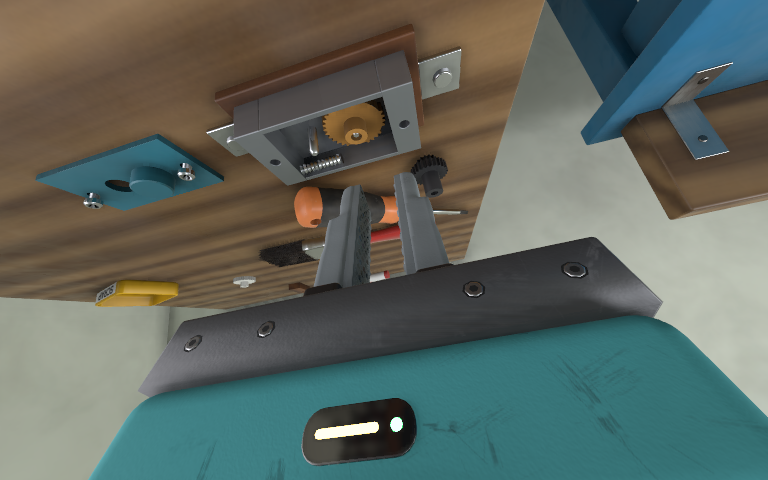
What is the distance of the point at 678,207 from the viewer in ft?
0.902

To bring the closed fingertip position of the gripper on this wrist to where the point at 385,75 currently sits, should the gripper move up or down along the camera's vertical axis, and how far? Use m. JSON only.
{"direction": "up", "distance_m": 0.048}

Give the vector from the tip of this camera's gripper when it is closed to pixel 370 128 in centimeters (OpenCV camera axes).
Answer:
(-0.6, -3.7, 0.0)

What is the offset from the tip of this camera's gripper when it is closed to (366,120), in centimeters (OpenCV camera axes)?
(-0.8, -3.9, -0.6)

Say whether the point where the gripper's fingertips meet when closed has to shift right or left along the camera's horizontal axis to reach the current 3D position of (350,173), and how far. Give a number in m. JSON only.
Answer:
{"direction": "left", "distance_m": 0.026}

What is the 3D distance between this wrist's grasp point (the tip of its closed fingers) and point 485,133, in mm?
105

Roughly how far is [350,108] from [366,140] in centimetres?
2.6

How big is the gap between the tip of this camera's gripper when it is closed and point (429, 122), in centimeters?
6.8

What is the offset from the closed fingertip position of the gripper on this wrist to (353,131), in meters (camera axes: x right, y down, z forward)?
(-0.015, -0.031, -0.011)

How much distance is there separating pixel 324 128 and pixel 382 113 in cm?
3.2

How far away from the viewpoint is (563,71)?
0.696m

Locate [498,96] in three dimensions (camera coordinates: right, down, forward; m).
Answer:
(0.071, -0.089, 0.167)

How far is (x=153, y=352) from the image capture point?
679mm

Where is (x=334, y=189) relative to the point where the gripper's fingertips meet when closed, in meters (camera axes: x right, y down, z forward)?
(-0.041, -0.018, 0.078)

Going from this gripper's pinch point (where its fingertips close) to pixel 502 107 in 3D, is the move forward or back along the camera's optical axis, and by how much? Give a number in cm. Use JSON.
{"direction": "forward", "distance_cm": 2.6}

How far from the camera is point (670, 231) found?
0.544m

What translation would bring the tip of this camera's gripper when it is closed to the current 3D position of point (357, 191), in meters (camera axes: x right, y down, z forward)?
(-0.012, 0.000, -0.011)

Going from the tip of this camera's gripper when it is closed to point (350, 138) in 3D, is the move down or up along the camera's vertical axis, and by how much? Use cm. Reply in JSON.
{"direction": "up", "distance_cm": 2.9}

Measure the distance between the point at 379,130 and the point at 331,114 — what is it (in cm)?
2.9

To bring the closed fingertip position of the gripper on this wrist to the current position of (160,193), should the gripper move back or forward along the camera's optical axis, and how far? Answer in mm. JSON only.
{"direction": "forward", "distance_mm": 26}
